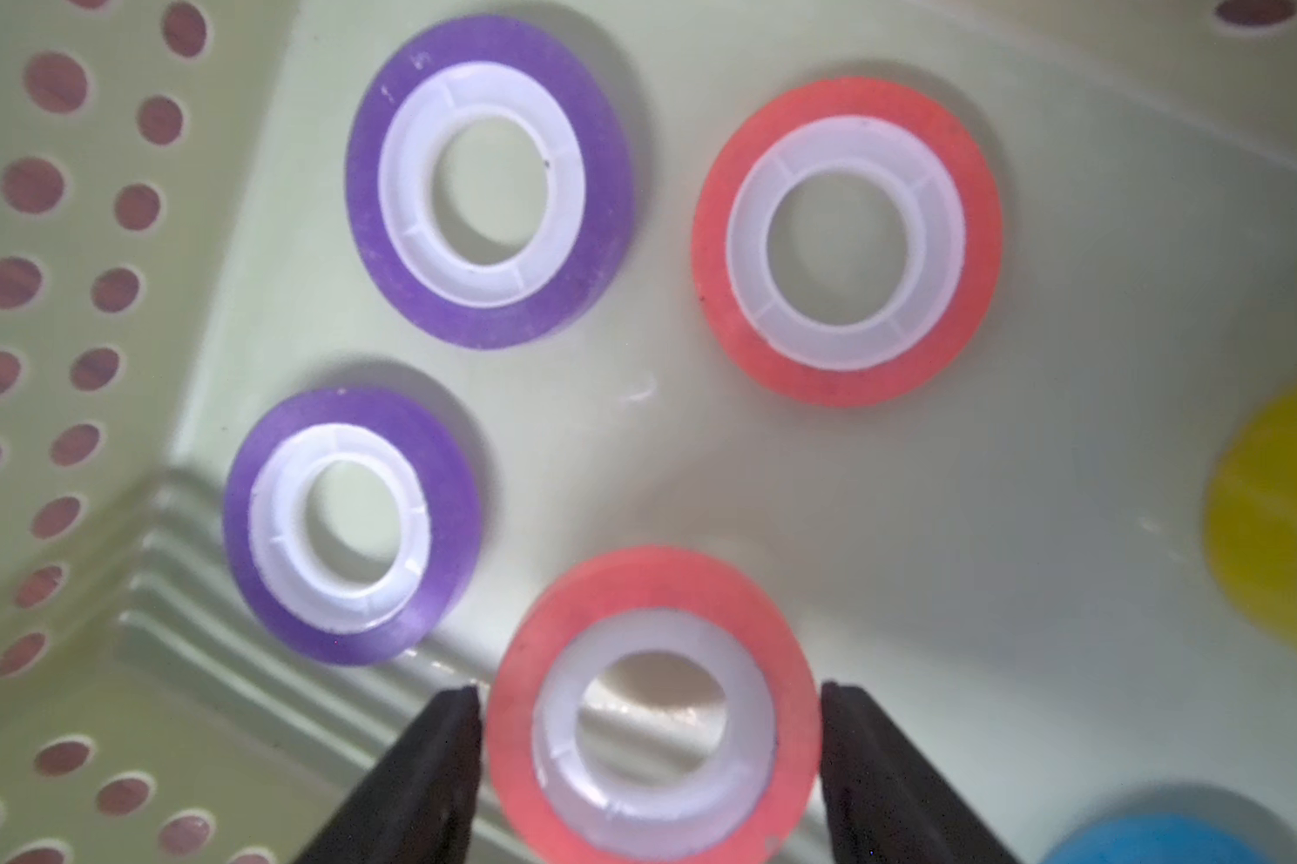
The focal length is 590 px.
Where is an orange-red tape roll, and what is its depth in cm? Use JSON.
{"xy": [667, 581], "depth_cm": 9.2}
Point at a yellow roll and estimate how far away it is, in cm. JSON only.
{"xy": [1282, 499], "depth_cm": 9.6}
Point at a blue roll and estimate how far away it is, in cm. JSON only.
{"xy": [1156, 852], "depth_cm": 11.2}
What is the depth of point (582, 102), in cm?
11.0
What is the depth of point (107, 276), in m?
0.107
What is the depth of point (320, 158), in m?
0.121
